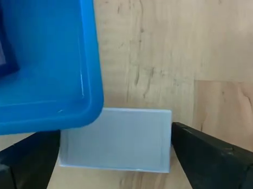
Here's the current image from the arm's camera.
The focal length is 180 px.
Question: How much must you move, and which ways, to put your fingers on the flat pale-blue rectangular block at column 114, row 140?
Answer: left by 0.2 cm, down by 0.1 cm, back by 1.0 cm

